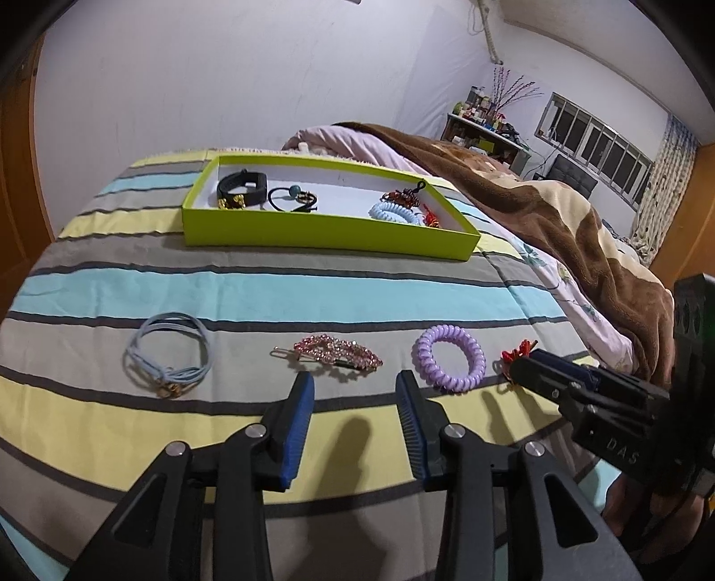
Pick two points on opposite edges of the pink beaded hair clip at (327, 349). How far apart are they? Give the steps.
Real span ≈ 1.7 cm
Opposite edges: (325, 364), (330, 336)
Span in the image = √((330 - 325)² + (364 - 336)²) = 28 px
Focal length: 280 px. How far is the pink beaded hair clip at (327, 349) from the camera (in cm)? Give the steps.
Depth = focal length × real span / span in the image = 280 × 1.7 / 28 = 17.0 cm
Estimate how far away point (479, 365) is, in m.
0.17
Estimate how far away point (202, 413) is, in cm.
11.4
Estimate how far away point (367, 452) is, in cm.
12.2
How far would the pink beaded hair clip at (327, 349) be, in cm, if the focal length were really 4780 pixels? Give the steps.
Depth = focal length × real span / span in the image = 4780 × 1.7 / 28 = 290.2 cm
